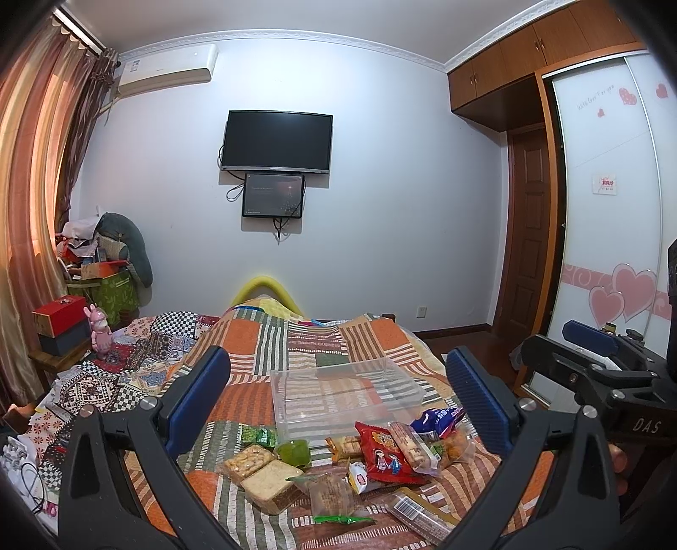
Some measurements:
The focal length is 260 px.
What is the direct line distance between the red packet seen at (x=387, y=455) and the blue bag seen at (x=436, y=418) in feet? 0.4 ft.
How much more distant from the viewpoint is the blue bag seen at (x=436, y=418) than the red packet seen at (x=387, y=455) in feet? 0.2 ft.
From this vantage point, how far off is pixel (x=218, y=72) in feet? 4.4 ft.
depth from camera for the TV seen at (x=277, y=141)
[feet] 5.0 ft.
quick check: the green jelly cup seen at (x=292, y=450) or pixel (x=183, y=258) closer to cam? The green jelly cup seen at (x=292, y=450).
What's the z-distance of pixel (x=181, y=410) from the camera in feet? 0.2 ft.
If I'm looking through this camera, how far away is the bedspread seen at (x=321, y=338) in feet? 3.0 ft.
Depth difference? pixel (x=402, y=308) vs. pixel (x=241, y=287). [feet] 1.1 ft.
